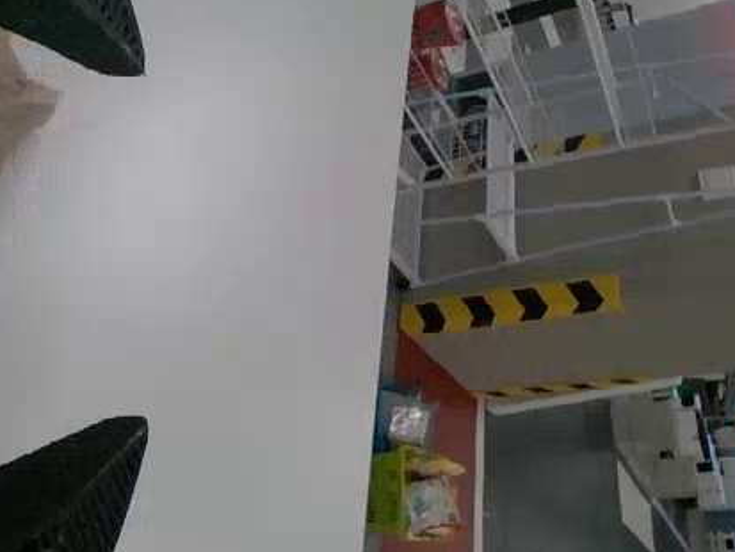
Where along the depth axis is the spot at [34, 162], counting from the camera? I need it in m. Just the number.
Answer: 0.35
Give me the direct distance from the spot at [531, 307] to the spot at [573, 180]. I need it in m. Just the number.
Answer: 0.53
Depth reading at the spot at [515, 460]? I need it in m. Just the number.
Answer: 3.64
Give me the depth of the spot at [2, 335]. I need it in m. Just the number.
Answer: 0.33
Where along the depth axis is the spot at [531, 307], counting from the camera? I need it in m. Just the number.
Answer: 2.40
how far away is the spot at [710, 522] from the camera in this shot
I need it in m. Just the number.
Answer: 12.60
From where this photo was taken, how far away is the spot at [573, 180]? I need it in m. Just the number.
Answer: 2.55
